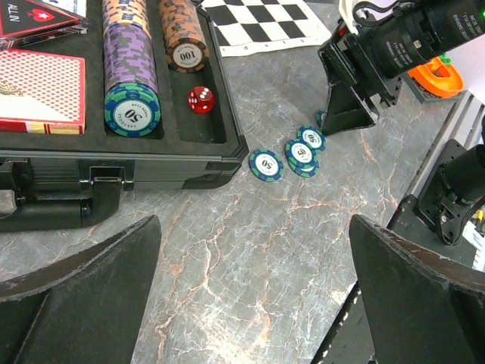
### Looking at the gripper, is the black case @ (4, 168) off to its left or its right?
Left

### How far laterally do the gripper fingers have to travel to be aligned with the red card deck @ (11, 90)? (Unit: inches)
Left by 6.1 inches

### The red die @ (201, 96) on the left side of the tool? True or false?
True

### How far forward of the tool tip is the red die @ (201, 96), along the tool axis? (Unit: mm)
163 millimetres

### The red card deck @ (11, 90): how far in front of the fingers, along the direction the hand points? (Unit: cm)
9.7 centimetres

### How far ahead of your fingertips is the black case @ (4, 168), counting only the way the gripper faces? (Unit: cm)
4.7 centimetres

